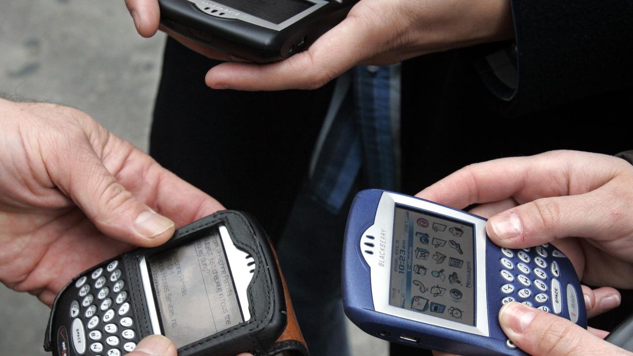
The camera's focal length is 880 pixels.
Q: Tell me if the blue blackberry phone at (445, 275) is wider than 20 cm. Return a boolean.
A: false
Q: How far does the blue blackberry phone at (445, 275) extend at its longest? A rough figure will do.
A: ~11 cm
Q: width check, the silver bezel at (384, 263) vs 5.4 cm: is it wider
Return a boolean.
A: true
